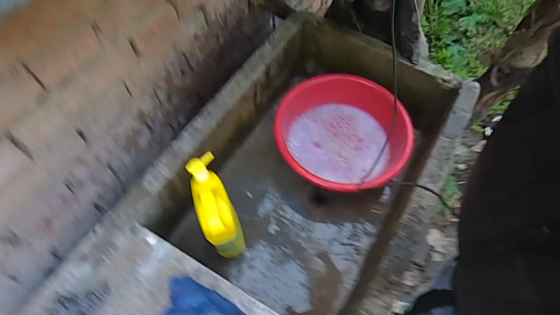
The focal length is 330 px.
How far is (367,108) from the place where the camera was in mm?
947

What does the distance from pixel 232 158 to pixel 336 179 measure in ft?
0.95

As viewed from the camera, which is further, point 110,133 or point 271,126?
point 271,126

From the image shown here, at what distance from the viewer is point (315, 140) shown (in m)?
0.90

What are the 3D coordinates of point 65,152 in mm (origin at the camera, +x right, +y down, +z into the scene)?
(-373, -8, 570)

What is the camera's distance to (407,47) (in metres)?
0.80

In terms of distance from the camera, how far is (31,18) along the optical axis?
43.4cm

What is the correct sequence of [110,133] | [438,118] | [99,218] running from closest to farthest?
[110,133]
[99,218]
[438,118]

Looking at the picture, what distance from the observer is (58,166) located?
1.863 ft

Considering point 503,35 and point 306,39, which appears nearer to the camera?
point 306,39

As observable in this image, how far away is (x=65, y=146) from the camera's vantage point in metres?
0.57

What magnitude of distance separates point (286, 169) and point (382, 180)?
0.863 feet

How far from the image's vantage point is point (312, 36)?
2.915 feet

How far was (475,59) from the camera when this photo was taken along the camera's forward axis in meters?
1.76

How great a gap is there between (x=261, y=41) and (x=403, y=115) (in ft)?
1.53

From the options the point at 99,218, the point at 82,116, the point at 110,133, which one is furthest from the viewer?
the point at 99,218

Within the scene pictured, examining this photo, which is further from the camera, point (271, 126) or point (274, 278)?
point (271, 126)

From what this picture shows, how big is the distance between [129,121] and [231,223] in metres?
0.30

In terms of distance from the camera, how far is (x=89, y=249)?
0.59 m

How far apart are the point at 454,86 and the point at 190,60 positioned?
640mm

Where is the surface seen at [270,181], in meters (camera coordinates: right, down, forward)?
(-0.025, 0.066, 0.890)

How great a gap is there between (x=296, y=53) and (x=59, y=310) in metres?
0.76

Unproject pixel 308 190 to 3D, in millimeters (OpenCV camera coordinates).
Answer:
(76, 90, 883)
